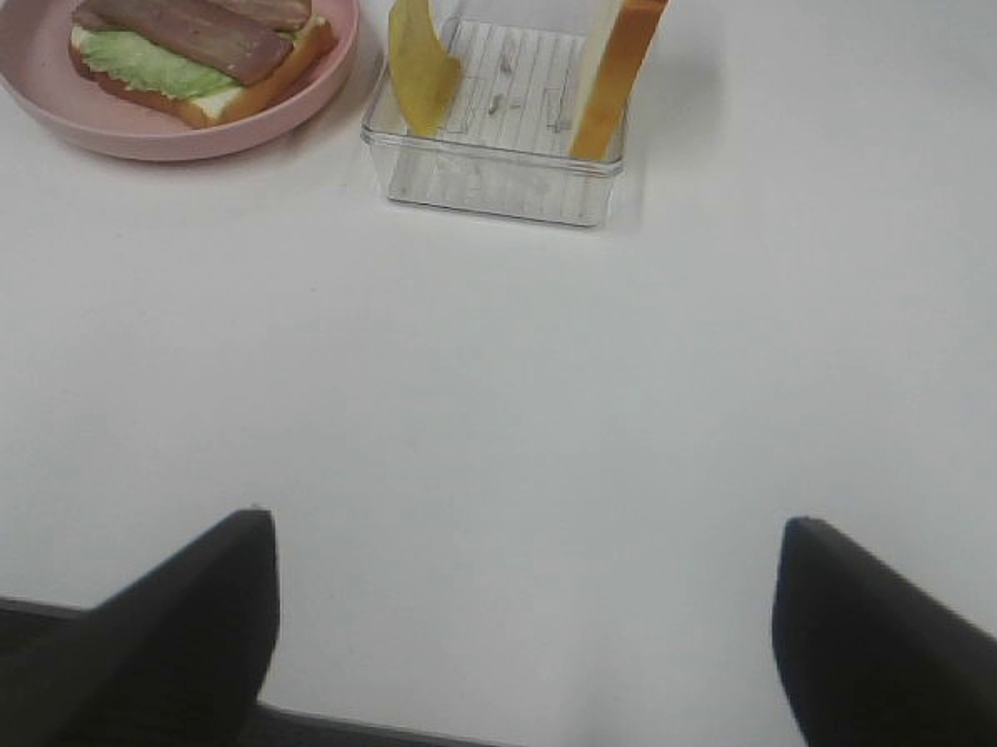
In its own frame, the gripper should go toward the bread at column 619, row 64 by five centimetres right and six centimetres up.
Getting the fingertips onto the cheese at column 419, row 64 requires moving six centimetres left, six centimetres up and forty centimetres forward.
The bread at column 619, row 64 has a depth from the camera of forty-one centimetres.
